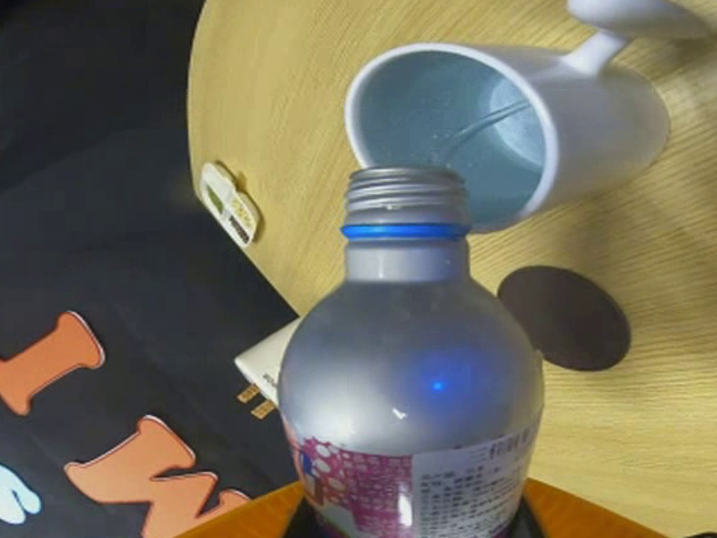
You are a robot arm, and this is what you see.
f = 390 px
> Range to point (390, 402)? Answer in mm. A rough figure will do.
66 mm
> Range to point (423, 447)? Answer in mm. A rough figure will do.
63 mm
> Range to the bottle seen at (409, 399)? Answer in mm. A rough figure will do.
66 mm
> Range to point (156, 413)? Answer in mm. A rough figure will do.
581 mm
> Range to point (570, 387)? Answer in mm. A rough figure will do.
296 mm
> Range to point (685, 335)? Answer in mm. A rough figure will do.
187 mm
